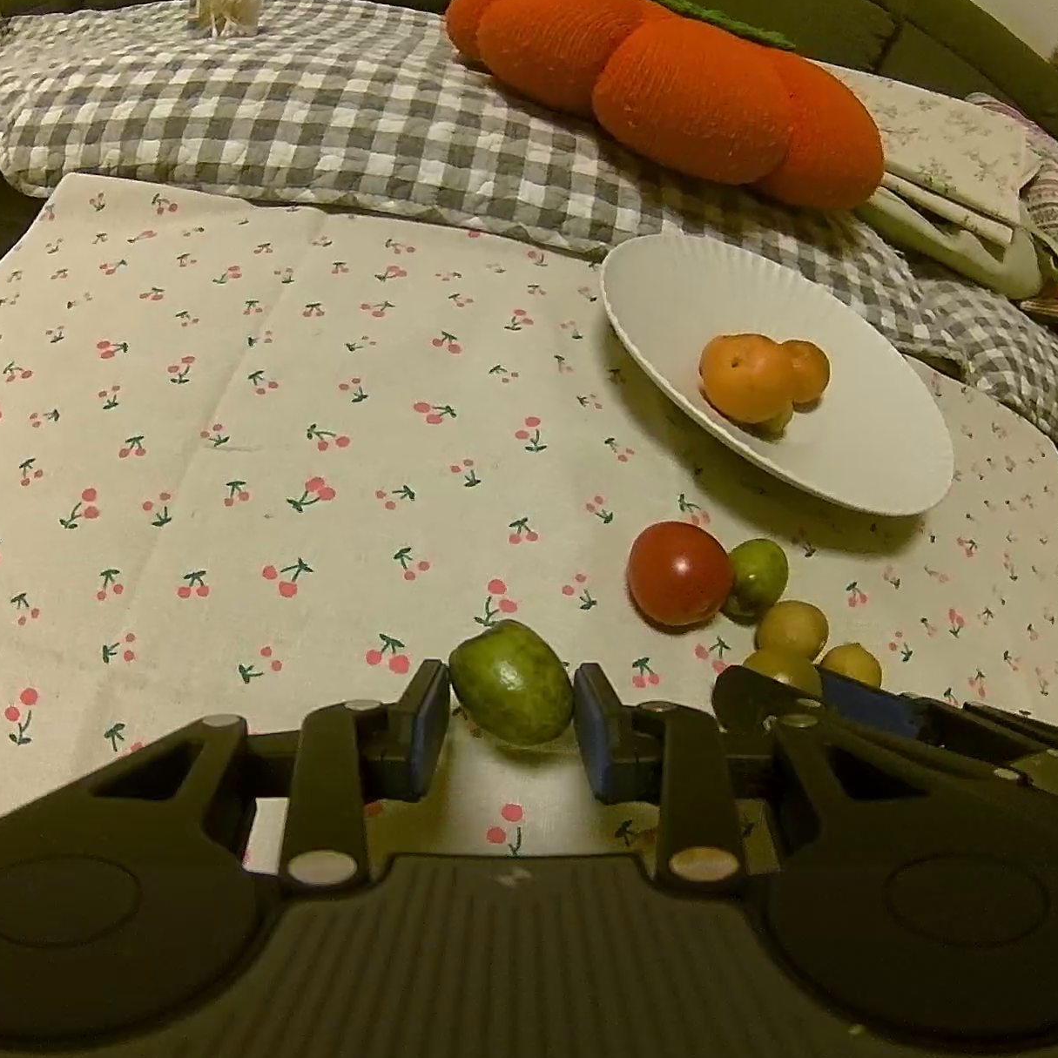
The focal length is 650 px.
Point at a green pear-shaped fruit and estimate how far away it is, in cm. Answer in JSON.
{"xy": [513, 687], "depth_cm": 14.7}
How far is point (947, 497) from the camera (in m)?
0.336
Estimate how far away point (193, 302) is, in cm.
27.2
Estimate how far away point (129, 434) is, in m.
0.218
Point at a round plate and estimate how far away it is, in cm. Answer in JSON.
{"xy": [871, 448], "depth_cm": 31.0}
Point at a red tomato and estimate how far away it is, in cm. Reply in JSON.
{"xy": [677, 565], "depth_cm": 21.1}
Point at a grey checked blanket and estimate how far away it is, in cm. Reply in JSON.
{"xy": [353, 105], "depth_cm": 33.3}
